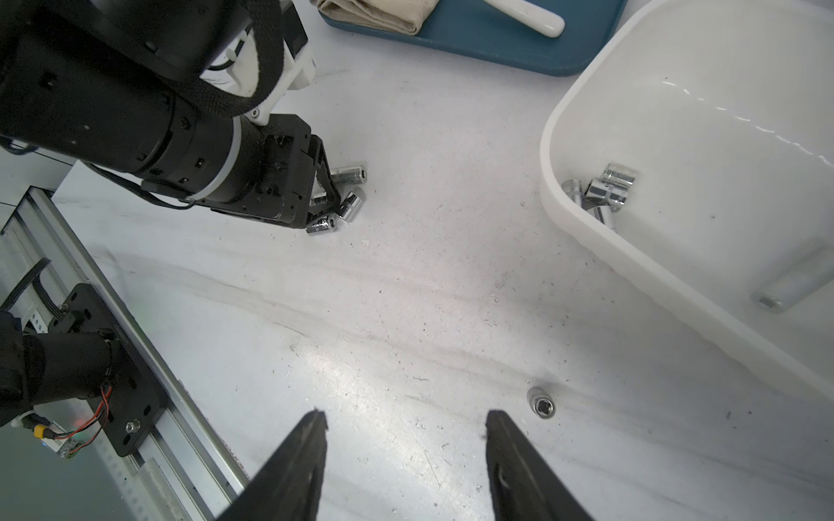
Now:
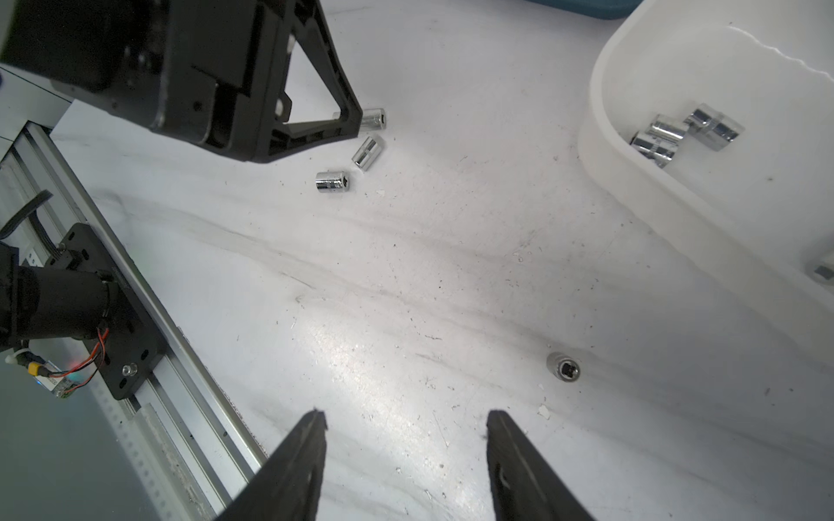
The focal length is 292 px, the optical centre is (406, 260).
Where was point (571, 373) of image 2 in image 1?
[547, 409]
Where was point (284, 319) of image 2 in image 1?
[280, 367]
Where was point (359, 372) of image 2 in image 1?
[352, 416]
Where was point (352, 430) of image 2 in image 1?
[349, 474]
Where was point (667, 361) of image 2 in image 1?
[636, 391]
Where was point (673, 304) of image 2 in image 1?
[637, 336]
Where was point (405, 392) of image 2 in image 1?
[396, 433]
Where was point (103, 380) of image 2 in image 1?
[107, 438]
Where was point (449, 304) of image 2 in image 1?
[433, 345]
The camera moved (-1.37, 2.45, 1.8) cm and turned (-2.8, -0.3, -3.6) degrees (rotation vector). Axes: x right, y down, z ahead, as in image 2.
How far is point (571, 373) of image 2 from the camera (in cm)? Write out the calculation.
Same point in image 1: (547, 409)
Lens distortion: small, but non-square pixels can throw off triangulation
Estimated depth ≈ 18.7 cm
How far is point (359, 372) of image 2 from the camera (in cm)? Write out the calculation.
Same point in image 1: (352, 416)
Lens distortion: small, but non-square pixels can throw off triangulation
Estimated depth ≈ 24.2 cm
